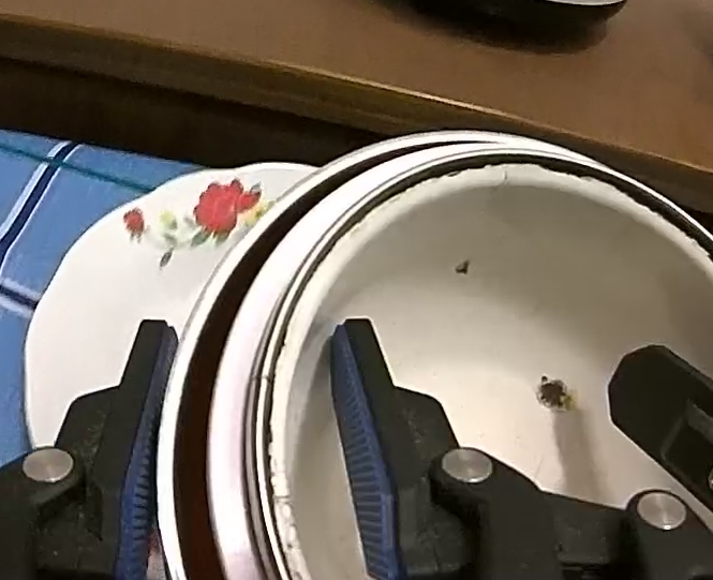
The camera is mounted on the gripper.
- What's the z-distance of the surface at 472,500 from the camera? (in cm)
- Roughly 7.9 cm.
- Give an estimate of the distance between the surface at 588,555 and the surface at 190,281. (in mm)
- 202 mm or so.
